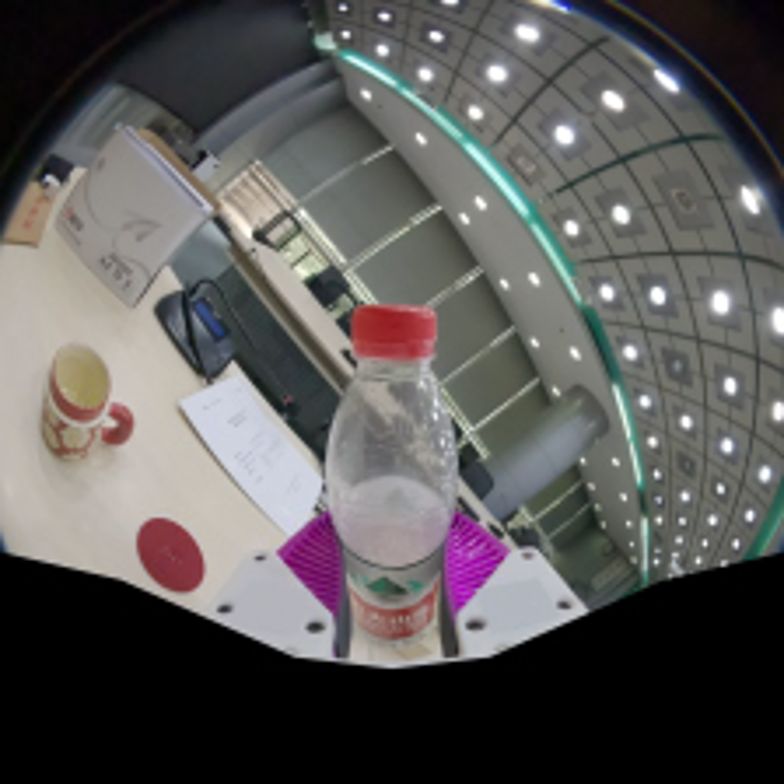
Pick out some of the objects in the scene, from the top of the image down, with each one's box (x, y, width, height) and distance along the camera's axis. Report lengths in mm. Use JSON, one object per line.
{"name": "black desk phone", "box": [154, 290, 80, 92], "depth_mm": 494}
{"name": "white paper sheet", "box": [178, 378, 144, 158], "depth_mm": 494}
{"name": "red coaster", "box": [136, 518, 70, 74], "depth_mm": 224}

